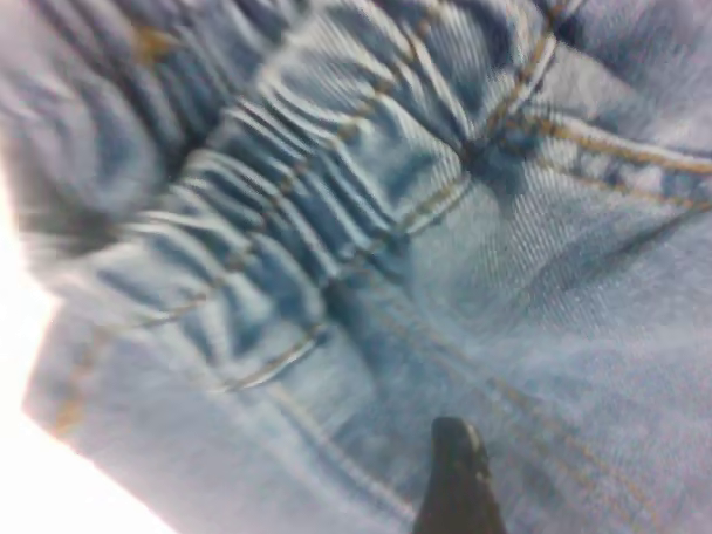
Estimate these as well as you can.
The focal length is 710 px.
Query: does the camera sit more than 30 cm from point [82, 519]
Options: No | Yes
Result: No
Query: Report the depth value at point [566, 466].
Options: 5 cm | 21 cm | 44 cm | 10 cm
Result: 21 cm
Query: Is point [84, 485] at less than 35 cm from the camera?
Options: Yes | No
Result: Yes
